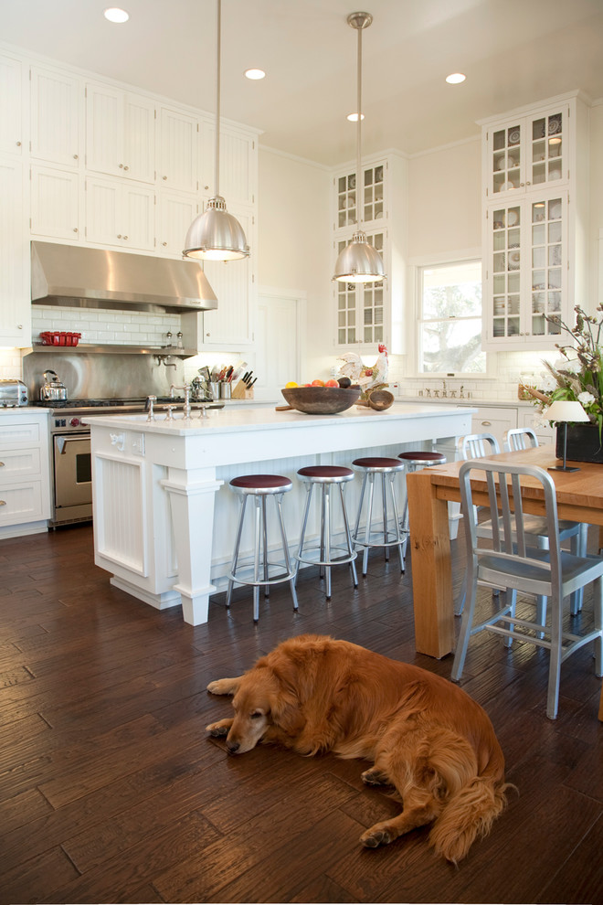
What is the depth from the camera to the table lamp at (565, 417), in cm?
252.9
